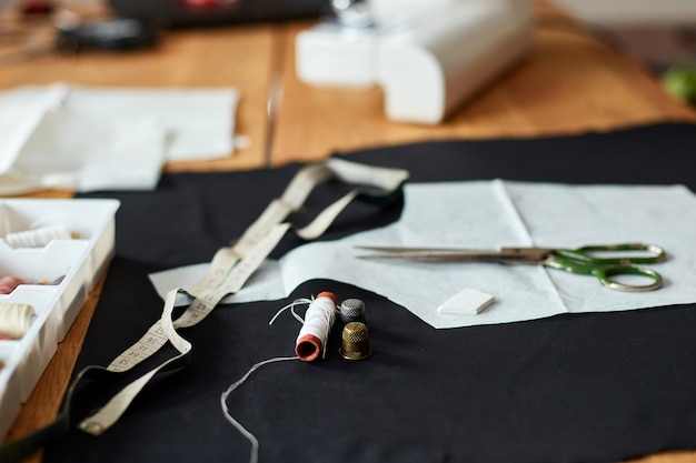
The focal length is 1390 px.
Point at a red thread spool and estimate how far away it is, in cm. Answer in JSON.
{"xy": [311, 340], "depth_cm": 80.6}
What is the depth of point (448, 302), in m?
0.862
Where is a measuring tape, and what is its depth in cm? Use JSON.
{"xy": [241, 270], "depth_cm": 91.7}
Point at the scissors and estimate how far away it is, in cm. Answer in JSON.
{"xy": [549, 259], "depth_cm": 91.7}
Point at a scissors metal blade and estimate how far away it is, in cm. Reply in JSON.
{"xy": [458, 254], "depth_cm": 91.9}
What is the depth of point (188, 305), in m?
0.878
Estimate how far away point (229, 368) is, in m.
0.808
